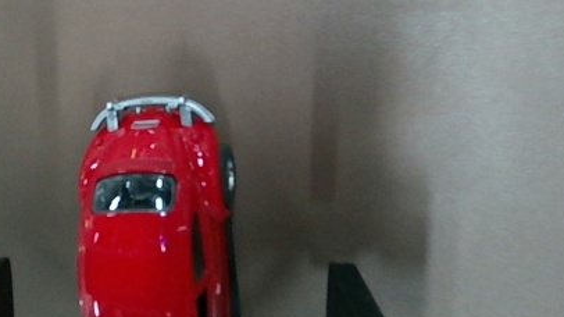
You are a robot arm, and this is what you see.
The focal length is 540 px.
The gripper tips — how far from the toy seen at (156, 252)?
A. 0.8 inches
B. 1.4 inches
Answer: B.
